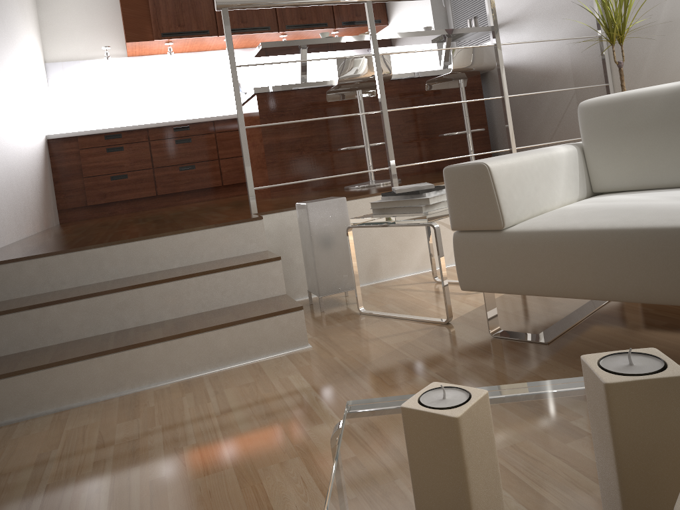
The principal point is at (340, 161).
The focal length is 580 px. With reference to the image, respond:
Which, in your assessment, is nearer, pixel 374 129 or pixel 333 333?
pixel 333 333

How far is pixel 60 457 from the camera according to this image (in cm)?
147

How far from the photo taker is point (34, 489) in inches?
52.2

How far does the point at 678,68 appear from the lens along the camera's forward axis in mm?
3112

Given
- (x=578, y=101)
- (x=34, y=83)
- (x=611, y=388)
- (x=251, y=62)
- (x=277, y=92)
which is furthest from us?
(x=251, y=62)

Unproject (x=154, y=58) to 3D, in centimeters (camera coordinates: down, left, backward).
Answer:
(-109, 196, -613)

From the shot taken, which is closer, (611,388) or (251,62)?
(611,388)

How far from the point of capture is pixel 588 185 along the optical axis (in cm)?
207

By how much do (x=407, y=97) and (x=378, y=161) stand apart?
55 centimetres

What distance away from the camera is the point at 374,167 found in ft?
14.4

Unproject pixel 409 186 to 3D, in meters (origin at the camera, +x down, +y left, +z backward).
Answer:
(0.10, -0.28, -2.38)

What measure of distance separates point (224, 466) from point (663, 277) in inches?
43.4

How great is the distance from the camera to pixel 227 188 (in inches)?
225

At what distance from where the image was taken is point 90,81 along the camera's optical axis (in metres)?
5.91

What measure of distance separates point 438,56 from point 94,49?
348 cm

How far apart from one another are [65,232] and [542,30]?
342cm

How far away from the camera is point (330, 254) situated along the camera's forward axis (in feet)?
8.40

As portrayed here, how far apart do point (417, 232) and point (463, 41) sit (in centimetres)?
275

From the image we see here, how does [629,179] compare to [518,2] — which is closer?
[629,179]

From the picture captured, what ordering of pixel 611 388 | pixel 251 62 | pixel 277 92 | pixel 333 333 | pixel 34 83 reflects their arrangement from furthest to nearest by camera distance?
pixel 251 62
pixel 34 83
pixel 277 92
pixel 333 333
pixel 611 388

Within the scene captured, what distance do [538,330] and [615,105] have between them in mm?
829

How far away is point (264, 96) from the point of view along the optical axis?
4.13m

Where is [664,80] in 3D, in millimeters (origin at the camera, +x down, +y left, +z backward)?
(-451, -1787, -3203)
